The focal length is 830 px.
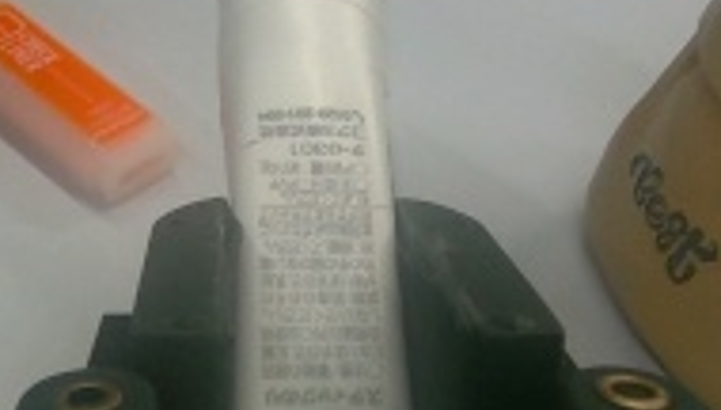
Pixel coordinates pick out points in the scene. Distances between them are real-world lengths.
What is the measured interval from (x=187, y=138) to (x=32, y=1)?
8.4 centimetres

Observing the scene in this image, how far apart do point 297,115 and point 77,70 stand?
0.467ft

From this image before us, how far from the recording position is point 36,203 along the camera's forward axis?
201 millimetres

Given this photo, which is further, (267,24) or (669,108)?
(669,108)

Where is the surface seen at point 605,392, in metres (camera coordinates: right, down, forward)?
(0.020, 0.016, 0.071)

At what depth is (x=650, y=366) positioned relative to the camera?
0.196 metres

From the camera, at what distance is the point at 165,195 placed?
0.211 metres

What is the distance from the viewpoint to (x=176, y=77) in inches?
9.67

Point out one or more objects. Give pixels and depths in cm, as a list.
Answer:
- white tube (313, 184): 9.0 cm

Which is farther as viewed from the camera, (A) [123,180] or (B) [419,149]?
(B) [419,149]

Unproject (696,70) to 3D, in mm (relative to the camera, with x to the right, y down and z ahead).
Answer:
(67, -27, 179)

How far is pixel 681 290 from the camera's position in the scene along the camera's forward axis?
7.07 inches

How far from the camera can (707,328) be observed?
0.577 feet

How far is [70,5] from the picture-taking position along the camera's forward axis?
0.871ft

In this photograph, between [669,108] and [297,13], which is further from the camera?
[669,108]

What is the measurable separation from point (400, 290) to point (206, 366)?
0.085 ft

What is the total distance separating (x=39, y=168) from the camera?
0.210 metres

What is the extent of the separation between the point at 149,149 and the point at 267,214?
0.417 ft
